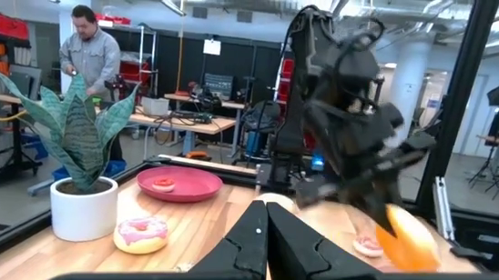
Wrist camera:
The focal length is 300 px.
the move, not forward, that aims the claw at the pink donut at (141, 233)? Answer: left 15.7 cm, down 18.6 cm
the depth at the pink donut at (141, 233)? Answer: 43.6 cm
